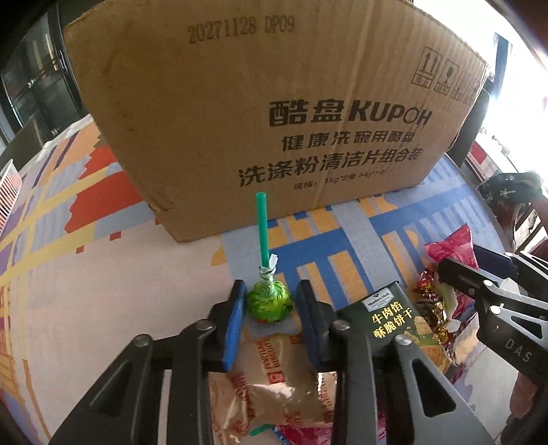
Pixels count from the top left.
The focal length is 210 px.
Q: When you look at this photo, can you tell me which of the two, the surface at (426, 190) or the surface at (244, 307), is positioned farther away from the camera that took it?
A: Between the surface at (426, 190) and the surface at (244, 307), the greater distance from the camera belongs to the surface at (426, 190).
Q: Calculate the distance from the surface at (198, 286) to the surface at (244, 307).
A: The real-world distance between the surface at (198, 286) and the surface at (244, 307) is approximately 37 mm.
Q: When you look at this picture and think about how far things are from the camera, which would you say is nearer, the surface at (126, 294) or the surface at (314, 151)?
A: Of the surface at (126, 294) and the surface at (314, 151), the shallower in depth is the surface at (314, 151).
